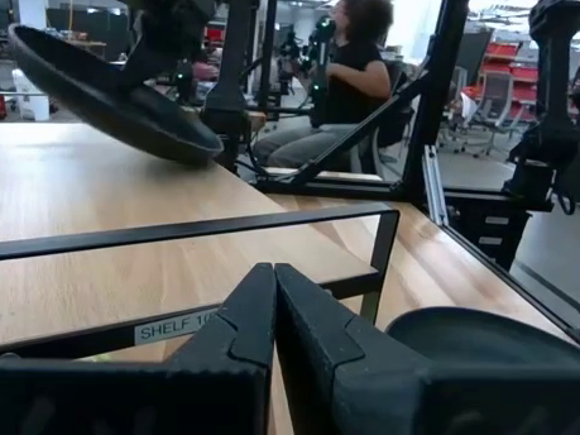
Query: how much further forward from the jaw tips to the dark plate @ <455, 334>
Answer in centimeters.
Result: 22.9 centimeters
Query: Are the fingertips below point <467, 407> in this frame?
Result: no
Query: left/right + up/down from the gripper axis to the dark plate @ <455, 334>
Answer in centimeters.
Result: 19.4 centimeters to the right, 18.7 centimeters down
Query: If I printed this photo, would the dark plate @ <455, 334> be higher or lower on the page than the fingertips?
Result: lower
